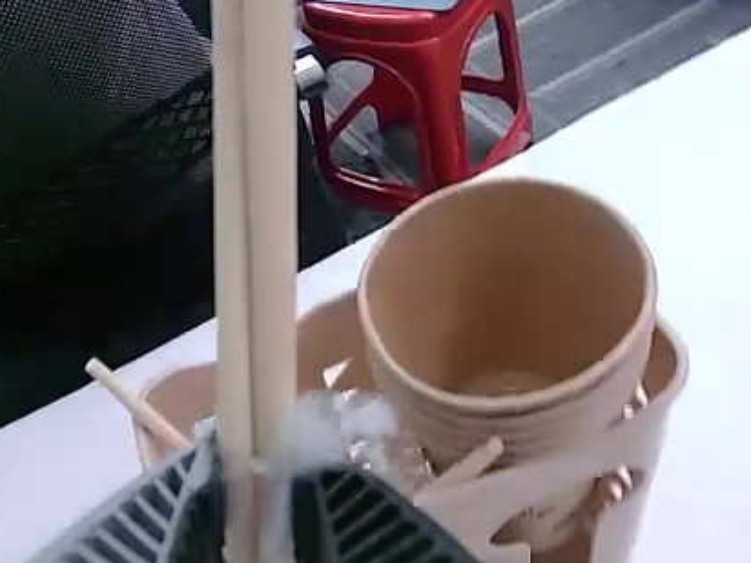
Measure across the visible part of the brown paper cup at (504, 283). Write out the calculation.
Actual size ≈ 7.9 cm
Opposite edges: (489, 180), (531, 454)
Size in pixels = √((531 − 489)² + (454 − 180)²) = 277 px
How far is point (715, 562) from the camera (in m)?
0.31
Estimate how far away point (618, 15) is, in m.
1.59
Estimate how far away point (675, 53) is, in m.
1.50
